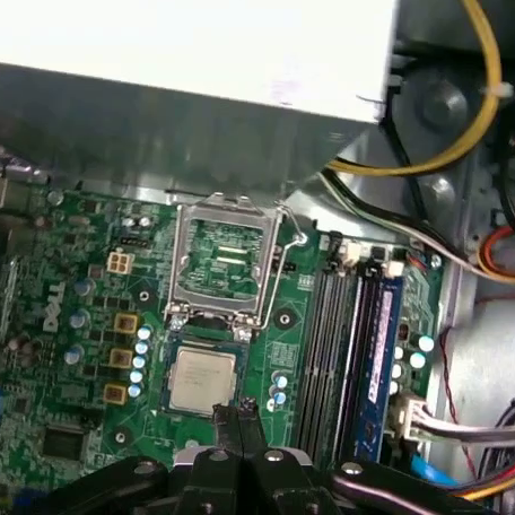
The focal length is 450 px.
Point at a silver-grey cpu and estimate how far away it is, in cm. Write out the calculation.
Pixel: (201, 380)
Endpoints: (171, 377), (235, 388)
Apparent size = √((235 - 171)² + (388 - 377)²) = 65 px
True size ≈ 3.4 cm
Depth = focal length × true size / apparent size = 450 × 3.4 / 65 = 23.5 cm
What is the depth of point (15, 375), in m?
0.235
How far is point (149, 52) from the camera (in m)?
0.098
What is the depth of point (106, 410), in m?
0.235
